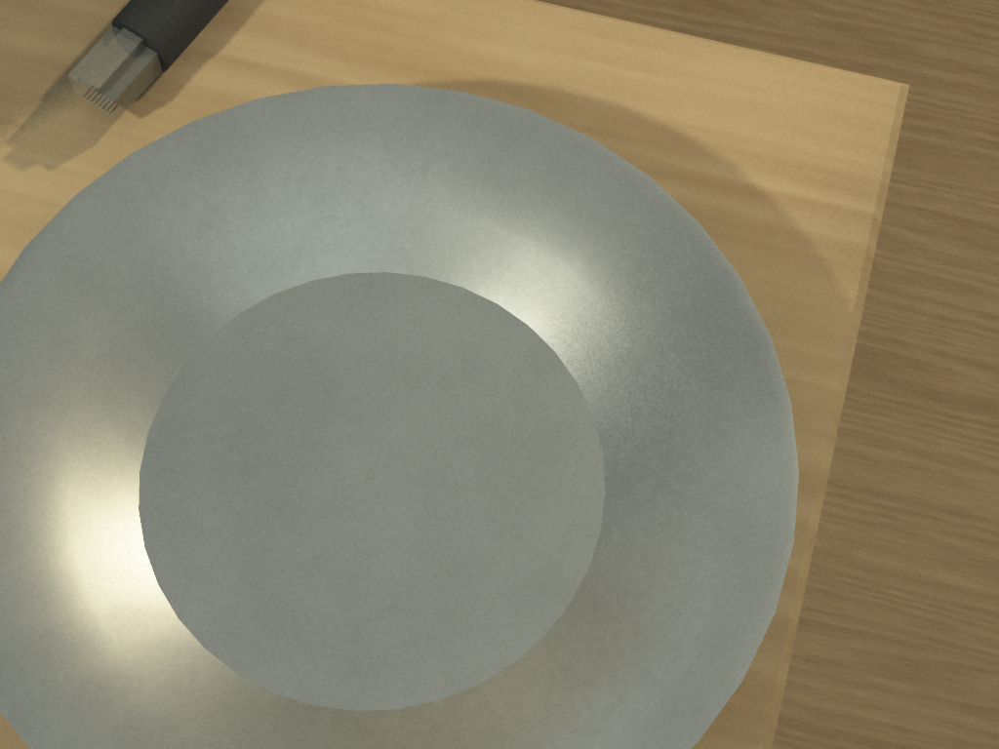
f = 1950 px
Question: What's the depth to the plug at (139, 50) (centimeters)? A rough figure will do. Answer in JSON.
Answer: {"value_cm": 40}

Question: If I'm looking through this camera, how far away is pixel (70, 235) (centimeters)? A rough figure will do. Answer in JSON.
Answer: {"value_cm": 37}

Question: What's the range from the camera to the plate at (383, 442) (centimeters)? A rough figure will do. Answer in JSON.
Answer: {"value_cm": 37}

Question: How far off is pixel (915, 433) from whoever took this picture (centimeters)? A rough figure will do. Answer in JSON.
Answer: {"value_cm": 121}

Question: I need to know if pixel (313, 455) is closer than 20cm to the camera. Answer in JSON.
Answer: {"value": false}

Question: Please report the distance between the lens and pixel (611, 594). Report lengths in centimeters. A rough figure will do. Answer in JSON.
Answer: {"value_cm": 36}

Question: I need the actual distance from the plug at (139, 50) to pixel (221, 734), not the on-screen one. Report lengths in centimeters. A rough figure will do. Answer in JSON.
Answer: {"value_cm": 14}

Question: Tell me how far into the scene pixel (413, 714) sits, measured from the camera. Report lengths in centimeters. A rough figure will do. Answer in JSON.
Answer: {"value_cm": 35}

